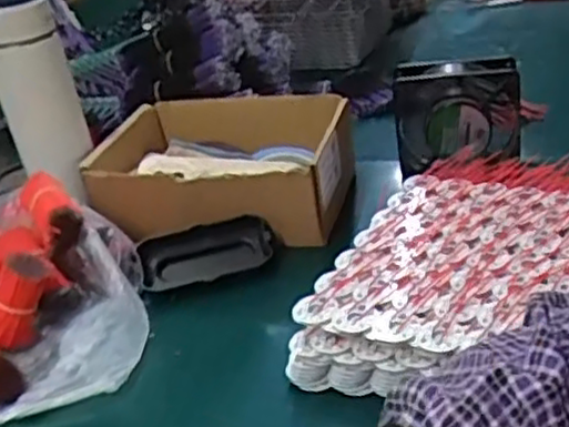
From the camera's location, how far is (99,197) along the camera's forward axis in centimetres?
74.2

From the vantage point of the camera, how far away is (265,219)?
2.299ft

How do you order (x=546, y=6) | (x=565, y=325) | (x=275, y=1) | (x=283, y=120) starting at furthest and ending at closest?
(x=546, y=6) → (x=275, y=1) → (x=283, y=120) → (x=565, y=325)

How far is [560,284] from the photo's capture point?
0.51 meters

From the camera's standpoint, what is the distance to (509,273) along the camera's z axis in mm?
530

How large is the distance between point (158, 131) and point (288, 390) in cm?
39.1

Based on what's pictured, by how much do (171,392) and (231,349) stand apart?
0.06 m

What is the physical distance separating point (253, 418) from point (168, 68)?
0.56m

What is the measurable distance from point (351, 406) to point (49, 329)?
0.857 ft

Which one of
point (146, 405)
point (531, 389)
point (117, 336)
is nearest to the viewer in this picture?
point (531, 389)

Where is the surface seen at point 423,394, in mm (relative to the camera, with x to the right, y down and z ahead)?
(55, 72, 305)

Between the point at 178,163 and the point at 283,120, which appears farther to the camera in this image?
the point at 283,120

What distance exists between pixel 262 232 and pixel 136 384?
0.18 metres

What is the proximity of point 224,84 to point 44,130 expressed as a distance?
0.28 metres

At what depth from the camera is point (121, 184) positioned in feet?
2.35

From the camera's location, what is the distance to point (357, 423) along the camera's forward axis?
1.688 feet

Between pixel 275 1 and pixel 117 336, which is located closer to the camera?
pixel 117 336

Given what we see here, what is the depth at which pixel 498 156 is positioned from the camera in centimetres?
67.8

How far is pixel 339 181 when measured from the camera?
743 millimetres

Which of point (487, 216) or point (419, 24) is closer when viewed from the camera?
point (487, 216)

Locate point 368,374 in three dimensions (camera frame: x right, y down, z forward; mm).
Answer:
(56, 107, 516)

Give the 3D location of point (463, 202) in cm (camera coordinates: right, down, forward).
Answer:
(14.5, -0.9, 62.2)

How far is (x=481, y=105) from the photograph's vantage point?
2.392ft
